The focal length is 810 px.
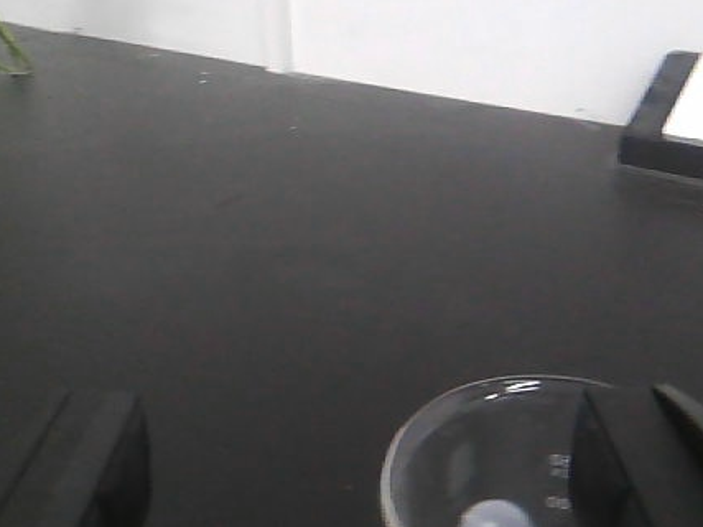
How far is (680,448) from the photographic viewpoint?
0.316ft

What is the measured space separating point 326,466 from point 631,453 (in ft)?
0.765

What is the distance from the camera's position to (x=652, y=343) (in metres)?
0.386

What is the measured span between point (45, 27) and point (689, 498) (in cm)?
122.8

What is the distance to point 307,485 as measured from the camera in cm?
30.8

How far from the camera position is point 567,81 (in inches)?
27.29

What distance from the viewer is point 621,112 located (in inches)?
26.52

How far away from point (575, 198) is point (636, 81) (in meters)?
0.171

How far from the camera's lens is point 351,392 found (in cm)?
35.9

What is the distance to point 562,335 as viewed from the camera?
39.5 centimetres

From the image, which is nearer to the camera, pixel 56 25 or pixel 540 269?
pixel 540 269

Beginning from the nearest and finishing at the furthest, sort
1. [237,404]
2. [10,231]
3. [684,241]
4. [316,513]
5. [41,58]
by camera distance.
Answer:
[316,513] < [237,404] < [684,241] < [10,231] < [41,58]

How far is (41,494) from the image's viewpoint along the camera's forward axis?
0.088m

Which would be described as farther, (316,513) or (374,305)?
(374,305)

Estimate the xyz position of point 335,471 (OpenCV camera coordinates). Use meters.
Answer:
(-0.006, 0.080, 0.314)

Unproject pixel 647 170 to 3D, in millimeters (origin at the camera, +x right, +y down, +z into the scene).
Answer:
(214, -67, 584)

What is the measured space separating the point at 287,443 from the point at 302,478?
22mm

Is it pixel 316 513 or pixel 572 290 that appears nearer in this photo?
pixel 316 513

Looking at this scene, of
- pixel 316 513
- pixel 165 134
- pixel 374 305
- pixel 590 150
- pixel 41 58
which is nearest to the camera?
pixel 316 513

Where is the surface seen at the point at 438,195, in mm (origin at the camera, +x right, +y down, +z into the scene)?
(61, -48, 563)

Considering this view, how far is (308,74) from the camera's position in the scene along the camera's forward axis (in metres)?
0.880

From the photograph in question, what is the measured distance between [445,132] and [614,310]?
1.005 feet

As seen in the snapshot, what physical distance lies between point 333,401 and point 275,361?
43 mm
